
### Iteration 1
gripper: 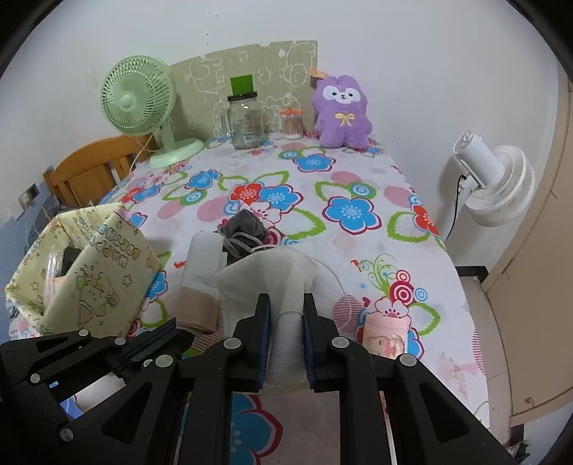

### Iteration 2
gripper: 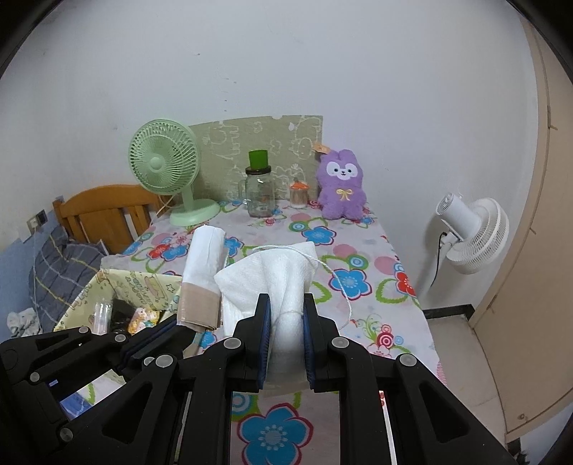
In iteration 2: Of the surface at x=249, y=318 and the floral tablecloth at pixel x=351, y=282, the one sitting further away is the floral tablecloth at pixel x=351, y=282.
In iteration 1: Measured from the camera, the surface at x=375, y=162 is 15.9 inches away.
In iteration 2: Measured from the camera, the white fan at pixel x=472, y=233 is 20.4 inches away.
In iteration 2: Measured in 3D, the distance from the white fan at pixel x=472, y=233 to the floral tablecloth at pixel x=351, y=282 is 20.1 inches.
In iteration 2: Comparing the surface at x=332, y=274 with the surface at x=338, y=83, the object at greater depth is the surface at x=338, y=83.
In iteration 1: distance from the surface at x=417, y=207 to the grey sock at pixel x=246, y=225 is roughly 10.1 inches
